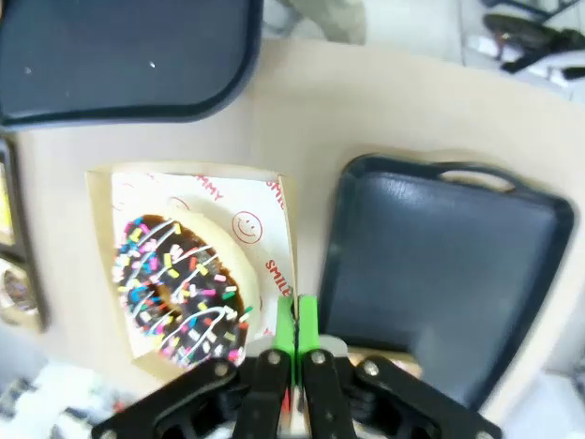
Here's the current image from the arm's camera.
Question: Distance of the spot at x=36, y=204 from camera < 0.19m? Answer in JSON.
Answer: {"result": false}

Question: Which one is more in the foreground, the spot at x=32, y=274 or the spot at x=365, y=147? Answer in JSON.
Answer: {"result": "spot at x=365, y=147"}

Question: What is the distance between the spot at x=36, y=204 and the spot at x=231, y=280, measured point to point in m? Answer in JSON.
Answer: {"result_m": 0.469}

Question: In this picture, how far from the camera is the spot at x=367, y=381 in m? Answer in JSON.
Answer: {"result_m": 0.091}

Question: Work out how far the spot at x=377, y=59 is from the camera's viewpoint. Answer in m. Answer in JSON.
Answer: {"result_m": 0.295}

Question: How far does the camera sit from the spot at x=231, y=280 in m? Answer in JSON.
Answer: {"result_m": 0.151}

